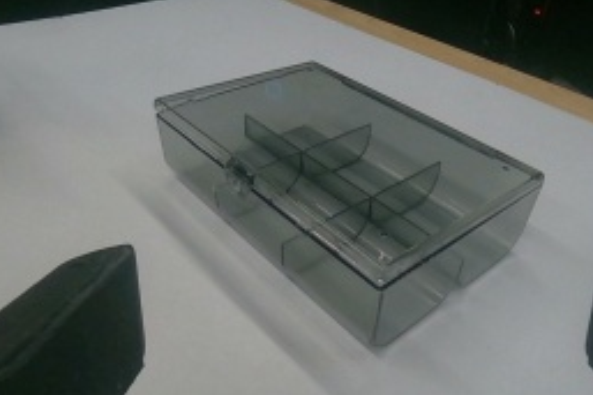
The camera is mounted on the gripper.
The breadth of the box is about 8 inches.
